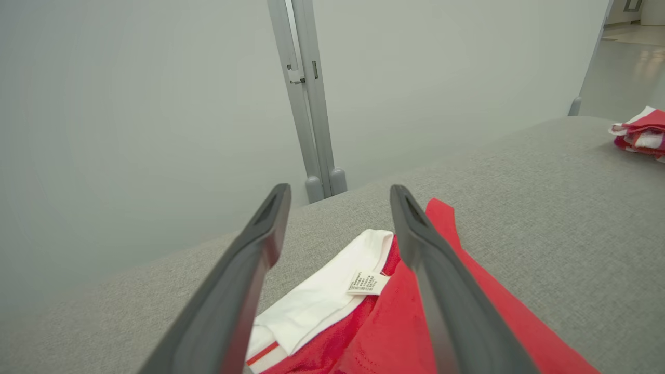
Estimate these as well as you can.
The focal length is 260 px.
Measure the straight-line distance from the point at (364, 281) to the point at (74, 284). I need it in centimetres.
Roughly 74.3 cm
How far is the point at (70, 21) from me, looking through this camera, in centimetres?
Roughly 36.3 cm
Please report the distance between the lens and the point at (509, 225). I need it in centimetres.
Roughly 25.3 cm
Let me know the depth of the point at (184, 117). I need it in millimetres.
Roughly 485 mm
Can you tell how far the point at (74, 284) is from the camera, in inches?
Roughly 21.9 in
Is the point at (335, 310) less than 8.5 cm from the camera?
No
